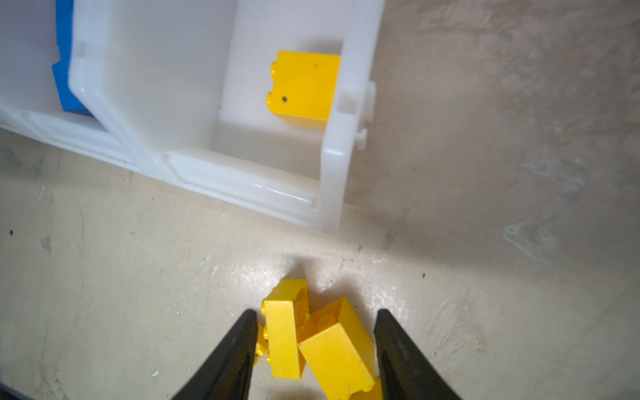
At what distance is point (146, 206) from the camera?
19.8 centimetres

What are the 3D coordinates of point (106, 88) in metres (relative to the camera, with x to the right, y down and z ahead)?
(-0.093, -0.045, 0.099)

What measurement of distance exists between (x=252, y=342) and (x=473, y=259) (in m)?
0.136

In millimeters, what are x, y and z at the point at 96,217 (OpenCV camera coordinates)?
(-209, 18, 213)

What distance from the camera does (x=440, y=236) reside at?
0.476 feet

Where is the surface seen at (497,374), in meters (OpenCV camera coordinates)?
(0.116, 0.107, 0.144)

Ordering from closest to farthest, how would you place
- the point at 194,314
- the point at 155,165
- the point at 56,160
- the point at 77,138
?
the point at 155,165
the point at 77,138
the point at 194,314
the point at 56,160

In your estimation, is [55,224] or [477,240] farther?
[55,224]

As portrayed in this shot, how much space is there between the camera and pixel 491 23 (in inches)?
5.10

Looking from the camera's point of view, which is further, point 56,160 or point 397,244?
point 56,160

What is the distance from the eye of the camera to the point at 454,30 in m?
0.134

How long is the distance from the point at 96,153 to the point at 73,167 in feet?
0.321

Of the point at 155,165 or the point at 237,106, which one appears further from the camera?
the point at 237,106

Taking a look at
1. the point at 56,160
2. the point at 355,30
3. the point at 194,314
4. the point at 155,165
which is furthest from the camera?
the point at 56,160

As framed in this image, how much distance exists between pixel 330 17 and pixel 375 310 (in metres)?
0.187

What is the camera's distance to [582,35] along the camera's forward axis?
0.396 feet

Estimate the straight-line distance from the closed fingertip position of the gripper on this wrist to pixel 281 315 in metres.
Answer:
0.053

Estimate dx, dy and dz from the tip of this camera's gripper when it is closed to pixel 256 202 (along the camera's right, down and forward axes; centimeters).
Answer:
(-3.4, -4.7, 3.8)

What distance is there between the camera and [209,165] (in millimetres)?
127

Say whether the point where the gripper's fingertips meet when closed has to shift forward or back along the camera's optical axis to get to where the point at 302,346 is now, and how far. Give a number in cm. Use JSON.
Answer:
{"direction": "forward", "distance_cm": 4.4}

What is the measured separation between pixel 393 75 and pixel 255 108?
9.6 cm

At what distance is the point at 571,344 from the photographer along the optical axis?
0.133 metres

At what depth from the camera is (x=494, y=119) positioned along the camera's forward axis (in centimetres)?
13.3

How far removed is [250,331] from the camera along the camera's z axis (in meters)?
0.086

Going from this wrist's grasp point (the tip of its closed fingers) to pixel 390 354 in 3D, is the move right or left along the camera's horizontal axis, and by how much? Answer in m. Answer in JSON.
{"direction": "right", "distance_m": 0.026}

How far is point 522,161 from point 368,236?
99 millimetres

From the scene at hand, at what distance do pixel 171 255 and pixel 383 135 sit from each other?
0.196 metres
